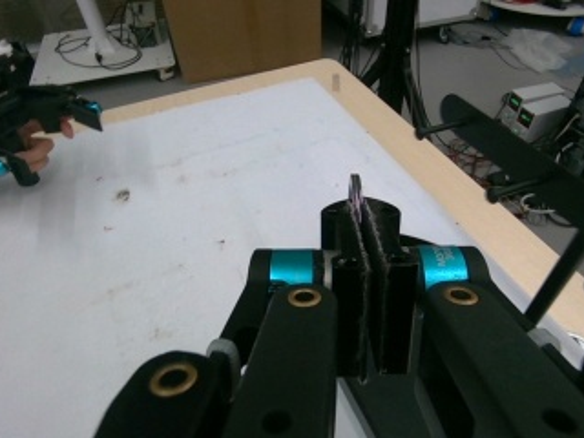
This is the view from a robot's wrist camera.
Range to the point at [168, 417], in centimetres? 4.9
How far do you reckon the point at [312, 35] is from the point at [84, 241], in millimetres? 2051
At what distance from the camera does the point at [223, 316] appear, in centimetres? 37.5
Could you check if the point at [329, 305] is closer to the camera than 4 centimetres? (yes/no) No.
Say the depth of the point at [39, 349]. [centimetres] 36.5
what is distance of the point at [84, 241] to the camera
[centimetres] 45.5
